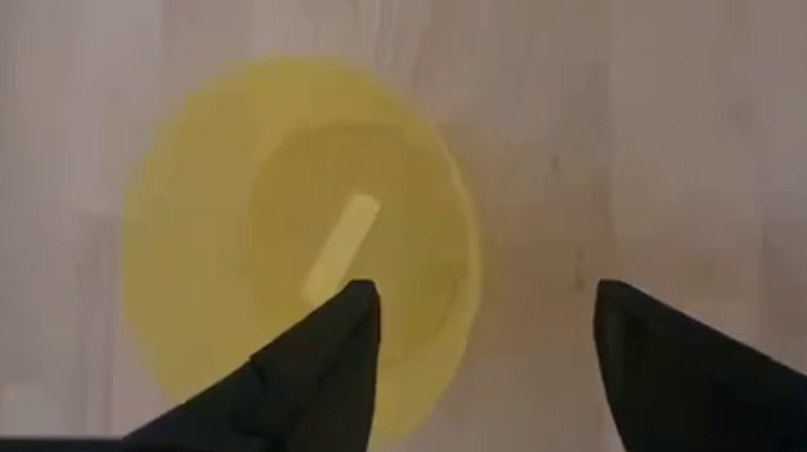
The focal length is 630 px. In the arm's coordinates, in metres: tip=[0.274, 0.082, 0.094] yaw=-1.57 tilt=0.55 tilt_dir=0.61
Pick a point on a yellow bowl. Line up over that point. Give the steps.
Yellow bowl: pixel (299, 193)
Spot straight below the gripper: (574, 284)
Offset right in the picture ≈ -0.097 m
Offset up in the picture ≈ 0.031 m
Picture right, in the arm's axes = (cos(yaw), sin(yaw)) = (cos(-1.57), sin(-1.57)) = (0.001, -1.000)
Picture up, in the arm's axes = (-sin(yaw), cos(yaw)) = (1.000, 0.001)
Move = offset right · picture right + offset up · picture up = -0.097 · (0.001, -1.000) + 0.031 · (1.000, 0.001) = (0.031, 0.097) m
New position = tip + move = (0.274, 0.082) + (0.031, 0.097) = (0.305, 0.179) m
Length of the move = √(0.031² + 0.097²) = 0.102 m
Already lined up (within 0.02 m)? 0.102 ≥ 0.02, so no
